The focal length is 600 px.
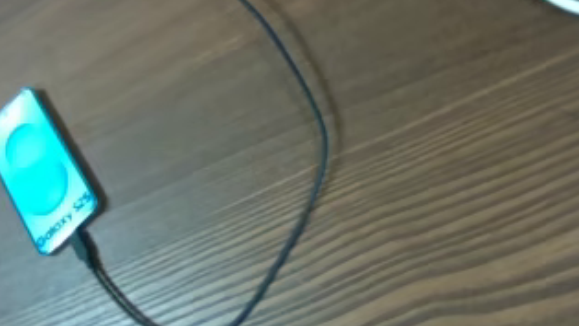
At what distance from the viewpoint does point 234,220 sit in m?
0.436

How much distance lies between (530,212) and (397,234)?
0.083 meters

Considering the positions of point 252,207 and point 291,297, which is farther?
point 252,207

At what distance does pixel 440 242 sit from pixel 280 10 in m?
0.219

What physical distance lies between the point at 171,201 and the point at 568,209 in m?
0.280

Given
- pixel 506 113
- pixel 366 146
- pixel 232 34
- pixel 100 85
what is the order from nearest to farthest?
pixel 506 113 < pixel 366 146 < pixel 232 34 < pixel 100 85

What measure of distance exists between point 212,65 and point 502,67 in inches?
8.66

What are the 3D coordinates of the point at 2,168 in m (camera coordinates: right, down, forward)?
(-0.251, 0.005, 0.528)

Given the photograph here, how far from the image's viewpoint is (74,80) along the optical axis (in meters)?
0.532

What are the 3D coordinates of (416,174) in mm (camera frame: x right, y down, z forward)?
(85, 8, 395)

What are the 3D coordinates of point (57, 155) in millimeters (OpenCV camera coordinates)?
(-194, -6, 506)

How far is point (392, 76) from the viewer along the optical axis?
16.56 inches

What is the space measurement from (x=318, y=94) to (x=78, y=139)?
0.216 metres

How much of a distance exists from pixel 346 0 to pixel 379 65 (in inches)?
2.39

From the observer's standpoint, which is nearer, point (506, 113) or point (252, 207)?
point (506, 113)

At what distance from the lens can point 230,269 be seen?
16.77 inches

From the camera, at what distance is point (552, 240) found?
35.3 centimetres

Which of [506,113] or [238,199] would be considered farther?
[238,199]

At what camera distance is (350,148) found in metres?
0.418

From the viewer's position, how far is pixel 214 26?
0.490 meters

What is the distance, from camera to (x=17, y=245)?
0.505 m

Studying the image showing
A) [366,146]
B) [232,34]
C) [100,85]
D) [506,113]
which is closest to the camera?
[506,113]

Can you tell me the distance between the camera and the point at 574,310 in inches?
13.30
